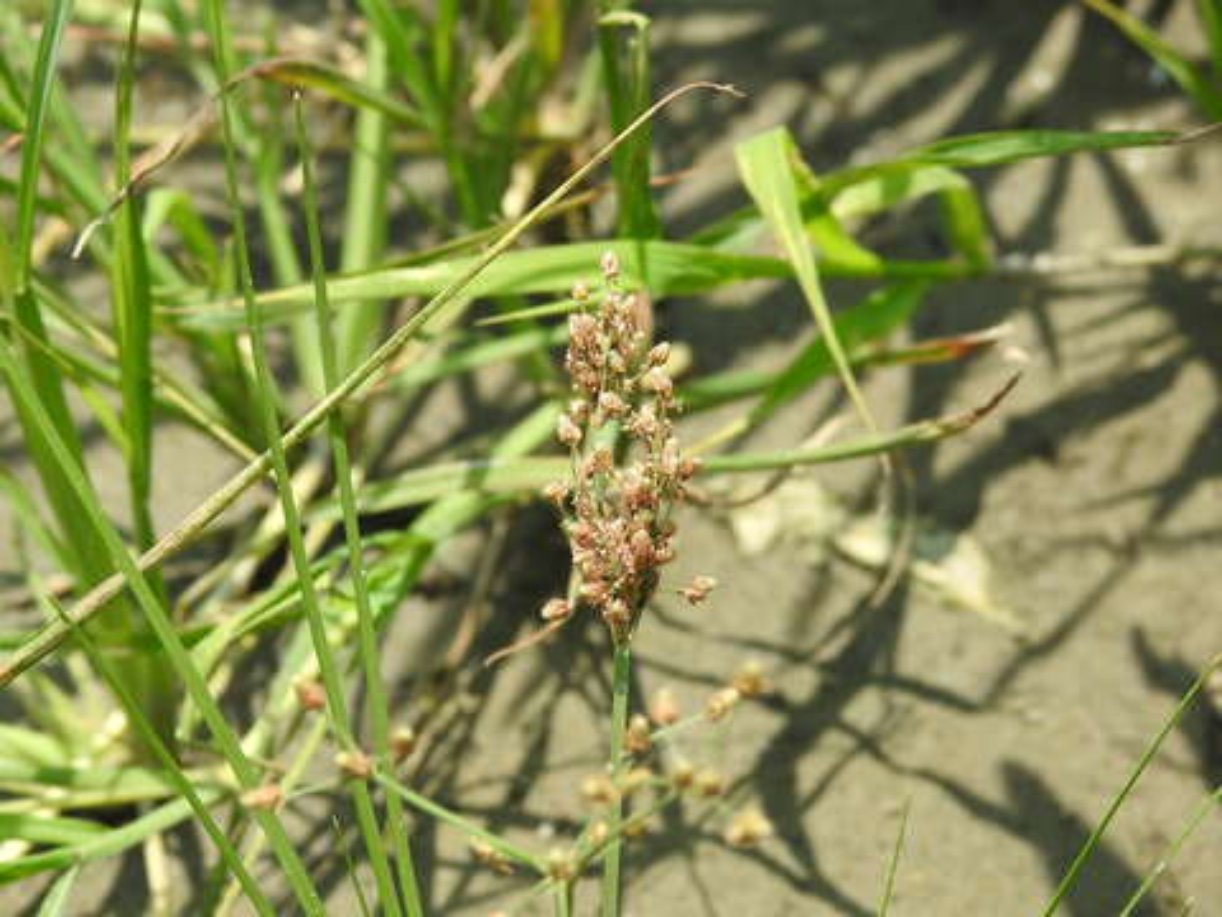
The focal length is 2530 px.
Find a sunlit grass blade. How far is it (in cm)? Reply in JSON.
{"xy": [719, 462], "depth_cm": 30.5}
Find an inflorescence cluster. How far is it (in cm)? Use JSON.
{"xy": [609, 487], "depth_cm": 25.2}
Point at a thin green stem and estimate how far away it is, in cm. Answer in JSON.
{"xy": [464, 824], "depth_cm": 23.7}
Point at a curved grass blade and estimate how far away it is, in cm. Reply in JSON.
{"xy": [793, 238], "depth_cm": 29.9}
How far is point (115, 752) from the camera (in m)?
0.314
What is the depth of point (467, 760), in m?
0.317
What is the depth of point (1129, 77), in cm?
38.9
